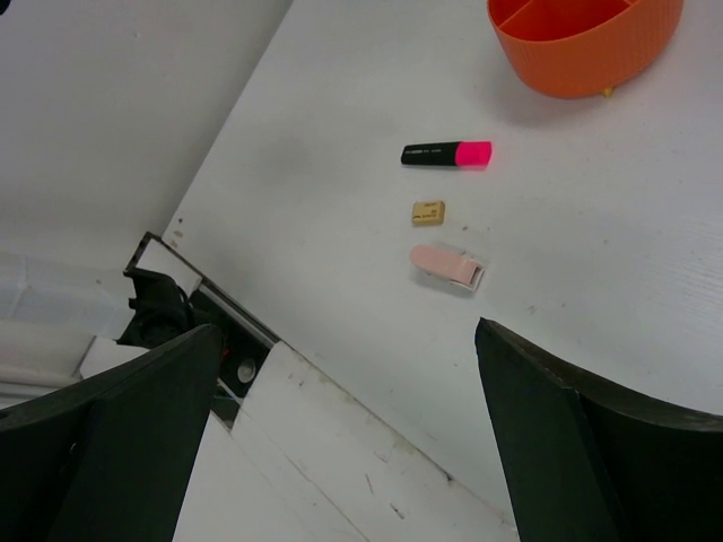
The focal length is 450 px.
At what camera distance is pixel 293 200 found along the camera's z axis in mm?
612

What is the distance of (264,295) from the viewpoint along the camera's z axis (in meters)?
0.585

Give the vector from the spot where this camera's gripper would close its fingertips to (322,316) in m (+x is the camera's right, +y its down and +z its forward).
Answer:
(-0.042, 0.030, 0.369)

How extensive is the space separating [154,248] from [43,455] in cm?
78.2

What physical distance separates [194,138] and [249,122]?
123 millimetres

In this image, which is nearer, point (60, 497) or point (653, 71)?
point (60, 497)

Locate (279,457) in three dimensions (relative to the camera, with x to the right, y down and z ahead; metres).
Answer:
(-0.092, 0.202, 0.489)

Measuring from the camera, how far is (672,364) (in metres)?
0.320

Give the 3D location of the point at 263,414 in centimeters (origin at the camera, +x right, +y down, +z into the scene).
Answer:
(-11.7, 16.5, 52.1)

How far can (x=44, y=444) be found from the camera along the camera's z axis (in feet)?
0.222

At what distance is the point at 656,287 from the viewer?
340 mm

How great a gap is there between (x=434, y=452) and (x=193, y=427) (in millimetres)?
316

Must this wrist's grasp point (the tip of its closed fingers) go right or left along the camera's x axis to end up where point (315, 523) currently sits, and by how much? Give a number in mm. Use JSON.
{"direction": "left", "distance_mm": 42}

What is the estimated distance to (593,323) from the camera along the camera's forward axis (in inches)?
14.07

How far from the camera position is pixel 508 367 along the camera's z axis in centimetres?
11.7

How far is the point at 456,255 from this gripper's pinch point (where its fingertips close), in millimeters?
279

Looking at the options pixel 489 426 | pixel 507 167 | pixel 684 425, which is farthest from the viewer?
pixel 507 167

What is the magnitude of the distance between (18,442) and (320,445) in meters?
0.431

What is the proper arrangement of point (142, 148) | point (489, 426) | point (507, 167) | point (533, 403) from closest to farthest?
1. point (533, 403)
2. point (489, 426)
3. point (507, 167)
4. point (142, 148)

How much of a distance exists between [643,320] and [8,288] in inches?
21.03

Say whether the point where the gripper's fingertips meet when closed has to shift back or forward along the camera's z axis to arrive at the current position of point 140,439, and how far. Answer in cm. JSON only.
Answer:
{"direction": "back", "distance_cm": 5.4}

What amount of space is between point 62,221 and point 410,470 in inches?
25.76

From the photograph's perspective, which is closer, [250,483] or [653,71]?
[653,71]

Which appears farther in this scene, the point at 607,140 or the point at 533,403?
the point at 607,140

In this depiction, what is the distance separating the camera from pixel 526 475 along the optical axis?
10.5 cm

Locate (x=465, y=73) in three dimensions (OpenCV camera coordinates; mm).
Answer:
(118, -230, 510)

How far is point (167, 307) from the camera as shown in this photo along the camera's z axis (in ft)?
1.620
